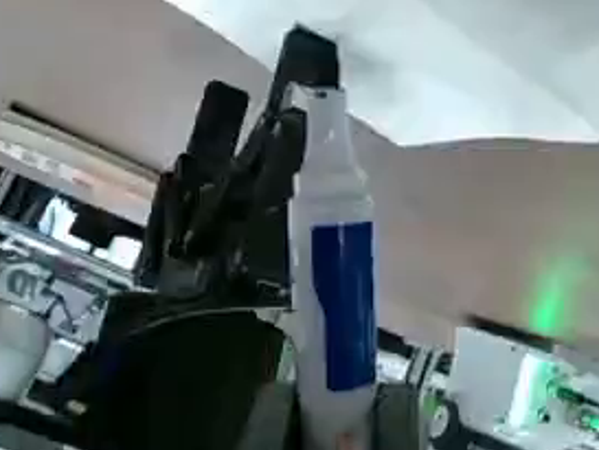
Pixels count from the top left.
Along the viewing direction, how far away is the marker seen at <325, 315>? about 14 centimeters
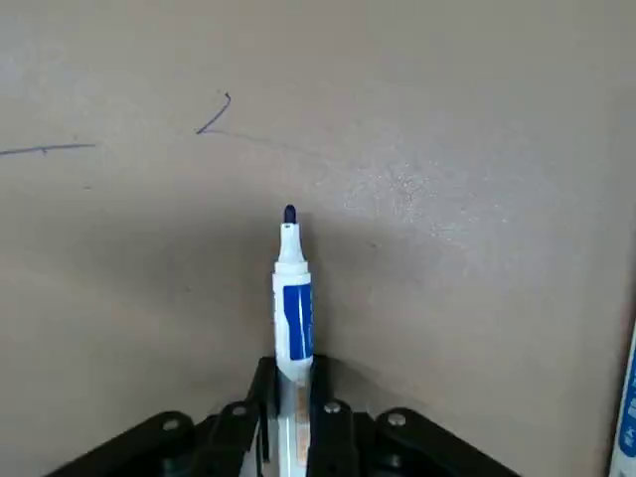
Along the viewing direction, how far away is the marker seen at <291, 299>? about 14 centimeters
